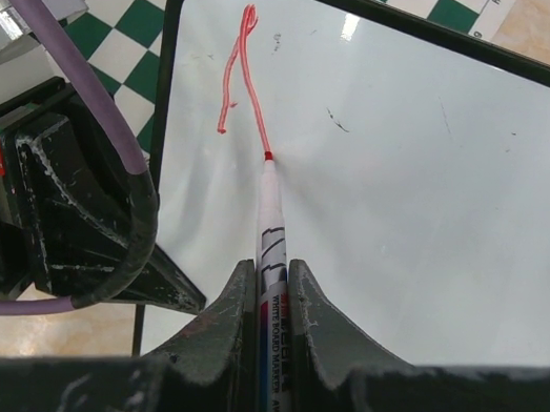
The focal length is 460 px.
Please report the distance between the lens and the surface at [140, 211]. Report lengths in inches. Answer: Around 6.2 in
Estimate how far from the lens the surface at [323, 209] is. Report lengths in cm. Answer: Around 18.9 cm
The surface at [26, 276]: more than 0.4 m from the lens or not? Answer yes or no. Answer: No
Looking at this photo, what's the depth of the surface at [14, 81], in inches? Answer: Around 7.6 in
